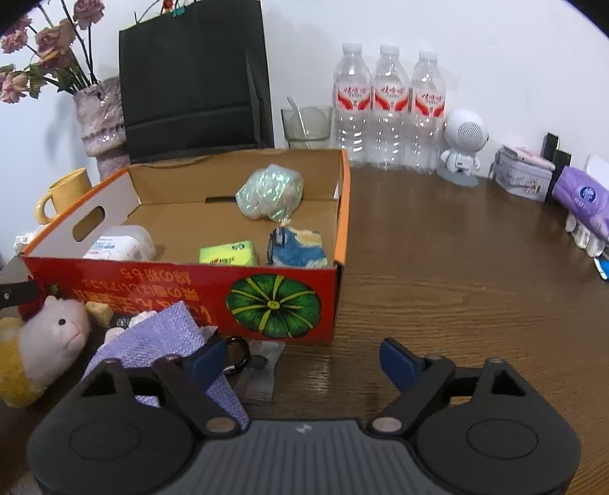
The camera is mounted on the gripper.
(1) Camera distance of the cardboard box near (x=182, y=293)?
Solution: 0.173 m.
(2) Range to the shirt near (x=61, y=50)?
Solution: I can't find the shirt in this picture.
